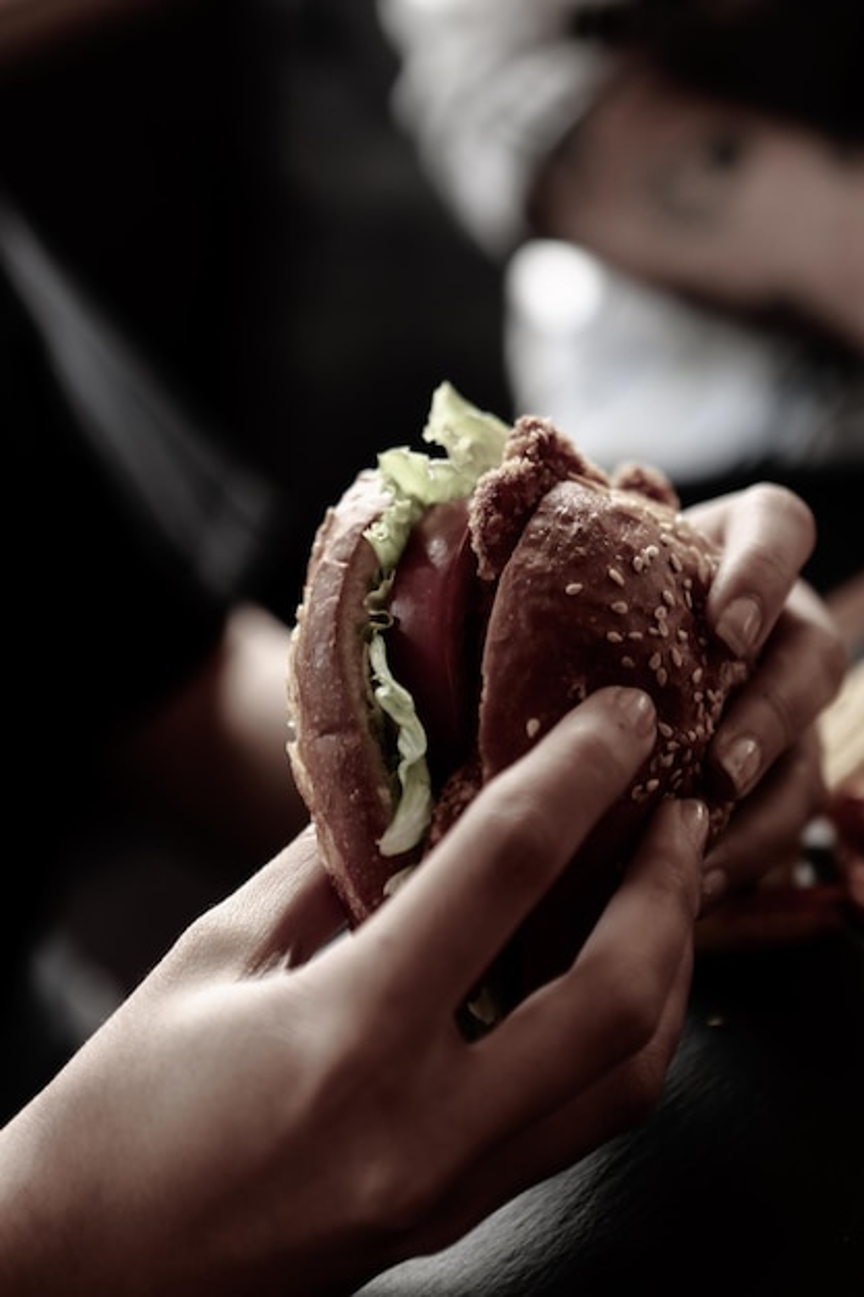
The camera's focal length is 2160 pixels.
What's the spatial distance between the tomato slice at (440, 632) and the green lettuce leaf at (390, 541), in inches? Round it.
Approximately 1 inch.
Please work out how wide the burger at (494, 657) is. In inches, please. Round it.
Approximately 5 inches.
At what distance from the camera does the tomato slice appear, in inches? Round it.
Approximately 16 inches.
